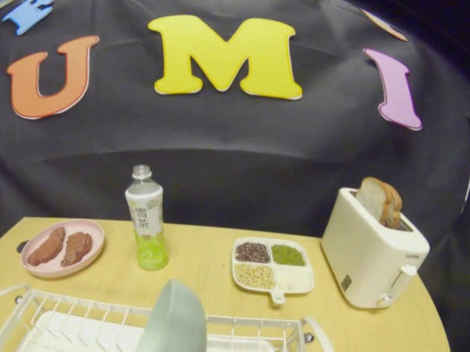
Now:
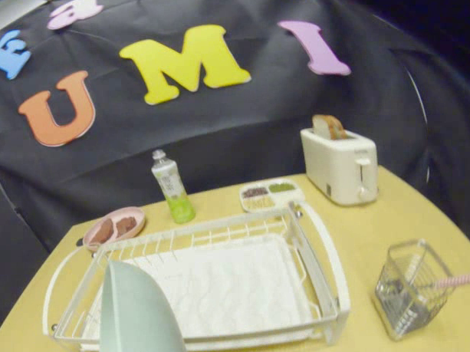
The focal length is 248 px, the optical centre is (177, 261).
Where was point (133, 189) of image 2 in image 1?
[102, 193]
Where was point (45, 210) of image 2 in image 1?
[1, 188]
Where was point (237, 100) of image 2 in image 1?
[272, 119]
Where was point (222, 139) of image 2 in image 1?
[234, 163]
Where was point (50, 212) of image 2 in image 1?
[6, 192]
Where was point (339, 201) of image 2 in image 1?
[352, 300]
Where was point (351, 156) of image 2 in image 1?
[399, 258]
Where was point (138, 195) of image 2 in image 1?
[105, 203]
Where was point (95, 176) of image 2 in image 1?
[63, 166]
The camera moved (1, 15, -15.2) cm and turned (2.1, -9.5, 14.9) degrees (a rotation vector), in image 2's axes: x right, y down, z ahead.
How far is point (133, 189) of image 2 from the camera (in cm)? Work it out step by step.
Same point in image 1: (102, 193)
Lens distortion: too large to triangulate
Depth ~ 84.8 cm
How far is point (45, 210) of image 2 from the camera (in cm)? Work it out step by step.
Same point in image 1: (1, 188)
Lens distortion: too large to triangulate
Depth ~ 93.9 cm
